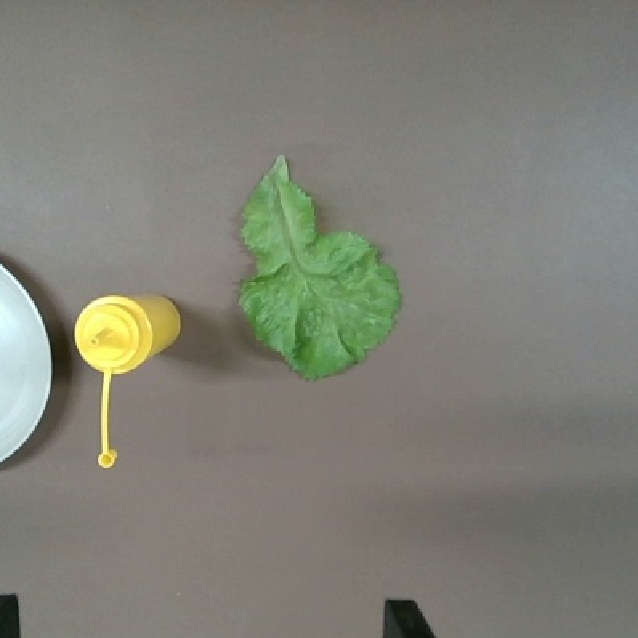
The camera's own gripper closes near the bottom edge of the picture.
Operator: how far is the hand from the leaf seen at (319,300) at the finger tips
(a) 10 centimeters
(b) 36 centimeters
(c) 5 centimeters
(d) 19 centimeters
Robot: b
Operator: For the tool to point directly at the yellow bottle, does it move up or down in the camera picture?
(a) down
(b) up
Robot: b
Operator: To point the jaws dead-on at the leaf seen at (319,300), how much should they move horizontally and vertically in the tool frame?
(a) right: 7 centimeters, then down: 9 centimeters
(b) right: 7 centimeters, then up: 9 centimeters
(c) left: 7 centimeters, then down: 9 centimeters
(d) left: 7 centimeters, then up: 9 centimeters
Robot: b
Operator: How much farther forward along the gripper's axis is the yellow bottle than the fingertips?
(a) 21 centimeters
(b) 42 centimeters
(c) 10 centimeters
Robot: a
